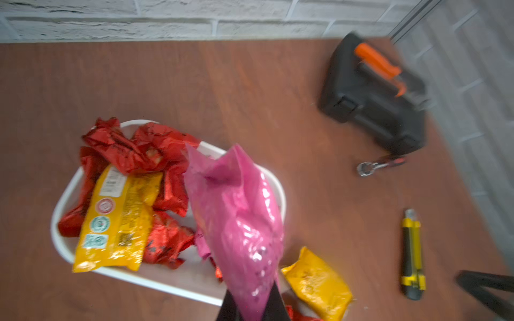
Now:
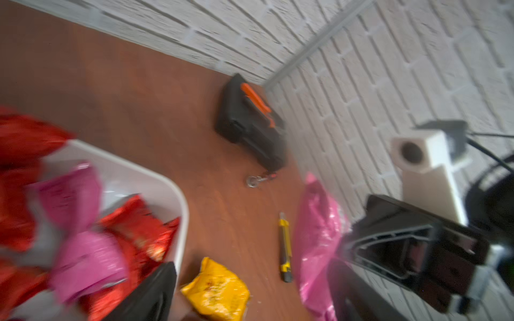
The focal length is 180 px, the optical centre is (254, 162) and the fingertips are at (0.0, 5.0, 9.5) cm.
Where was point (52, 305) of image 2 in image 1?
[196, 255]
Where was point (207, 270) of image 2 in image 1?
[305, 259]
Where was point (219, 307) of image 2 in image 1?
[316, 298]
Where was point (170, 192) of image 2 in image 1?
[271, 183]
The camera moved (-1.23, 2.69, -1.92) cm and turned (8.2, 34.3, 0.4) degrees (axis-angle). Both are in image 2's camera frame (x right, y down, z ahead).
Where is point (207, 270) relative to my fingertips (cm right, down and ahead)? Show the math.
Match in image 1: (305, 259)
Lens distortion: small
Without the rotation = (305, 259) rotated by (-8.2, -34.3, -0.4) degrees = (194, 297)
Parallax in y = 297 − 270 = 27 px
Pixels from centre = 297 − 162 = 135 px
Depth = (focal length × move down − pixels from centre × move ahead) ÷ parallax = (180 × 2.69 − 135 × (-1.92)) ÷ 27 = (484.2 − (-259.2)) ÷ 27 = 743.4 ÷ 27 = 27.5 cm
Right of the camera ≈ -7.1 cm
Down from the camera ≈ 15.5 cm
From the fingertips = (right, down, depth) − fingertips = (-7.1, 15.5, 27.5) − (0.0, 5.0, 9.5) = (-7.1, 10.5, 18.0) cm
Between the fingers? no
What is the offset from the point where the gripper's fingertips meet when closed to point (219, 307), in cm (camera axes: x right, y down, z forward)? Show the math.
Match in image 1: (316, 298)
Lens distortion: small
Without the rotation = (316, 298) rotated by (-8.2, -34.3, -0.4) degrees = (207, 339)
Parallax in y = 339 − 307 = 32 px
Pixels from centre = 339 − 162 = 177 px
Depth = (focal length × move down − pixels from centre × move ahead) ÷ parallax = (180 × 2.69 − 177 × (-1.92)) ÷ 32 = (484.2 − (-339.84)) ÷ 32 = 824.04 ÷ 32 = 25.8 cm
Right of the camera ≈ -5.1 cm
Down from the camera ≈ 19.6 cm
From the fingertips = (right, down, depth) − fingertips = (-5.1, 19.6, 25.8) − (0.0, 5.0, 9.5) = (-5.1, 14.6, 16.3) cm
Between the fingers? no
